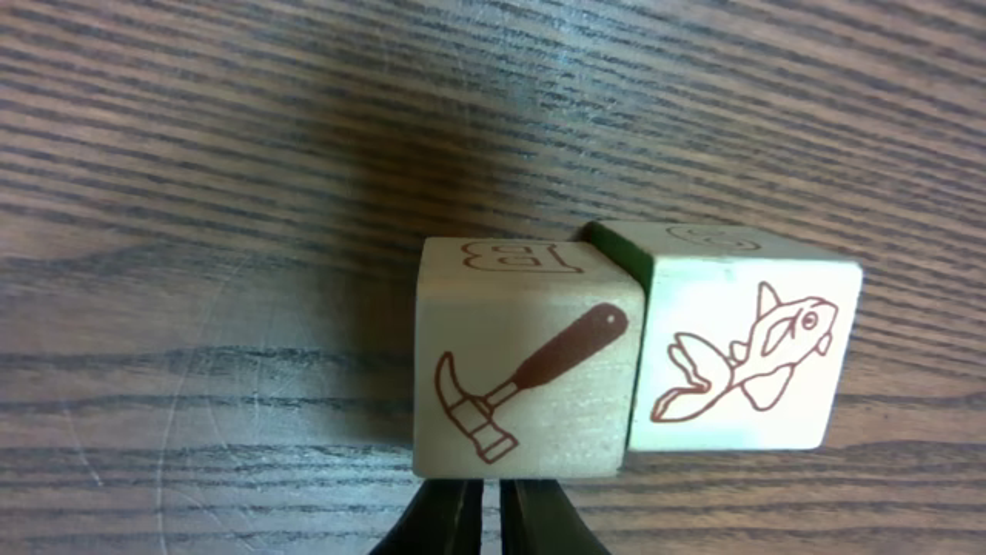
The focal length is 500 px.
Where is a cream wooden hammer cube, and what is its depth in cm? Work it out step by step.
Position in the image: (524, 378)
Opposite edges: (417, 357), (636, 361)
Size in the image = √((636 - 417)² + (361 - 357)²) = 219 px
Actual size ≈ 2.8 cm
Depth = focal length · actual size / size in the image = 500 · 2.8 / 219 = 6.4 cm
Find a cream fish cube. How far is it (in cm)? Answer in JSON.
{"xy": [740, 355], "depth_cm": 6.8}
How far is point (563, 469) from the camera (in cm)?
6.8
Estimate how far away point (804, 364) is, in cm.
7.0
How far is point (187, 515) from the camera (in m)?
0.10
